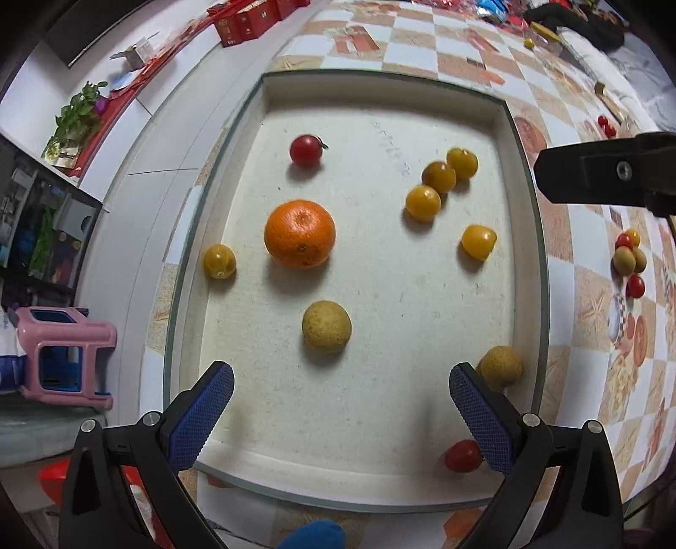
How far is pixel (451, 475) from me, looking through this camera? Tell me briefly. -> Its depth is about 4.9 inches.
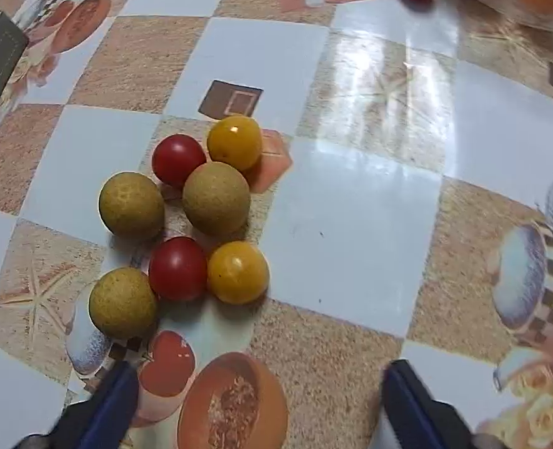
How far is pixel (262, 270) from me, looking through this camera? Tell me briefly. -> Its depth is about 5.1 inches.
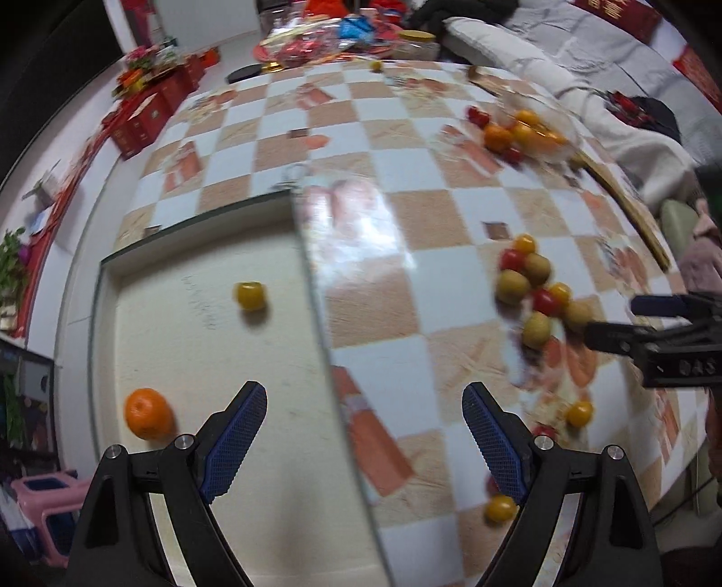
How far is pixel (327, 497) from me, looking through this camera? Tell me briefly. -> Its depth is about 5.9 inches.
